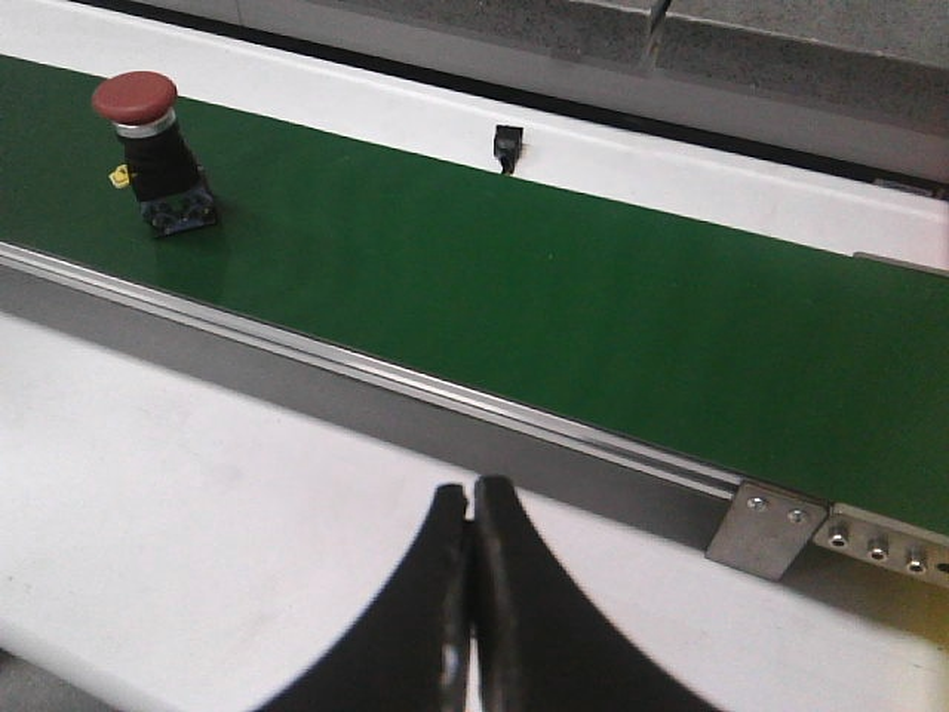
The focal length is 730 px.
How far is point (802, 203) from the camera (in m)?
0.50
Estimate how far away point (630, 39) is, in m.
0.50
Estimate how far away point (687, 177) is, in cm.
52.3
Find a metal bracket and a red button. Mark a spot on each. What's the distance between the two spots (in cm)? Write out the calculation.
Metal bracket: pixel (768, 522), depth ≈ 30.0 cm
Red button: pixel (137, 97), depth ≈ 32.5 cm
Gap in the image plane ≈ 32.4 cm
Depth gap = 32.5 − 30.0 = 2.5 cm
Straight-line distance = √(gap in the image plane² + depth gap²) = √(32.4² + 2.5²) = 32.5 cm
